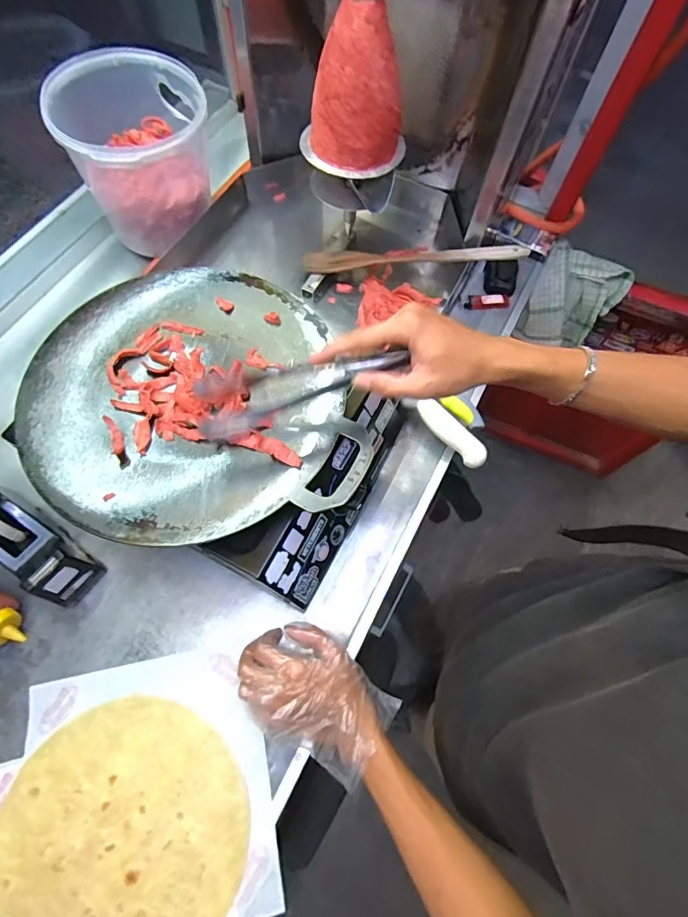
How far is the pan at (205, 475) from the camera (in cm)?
48.9
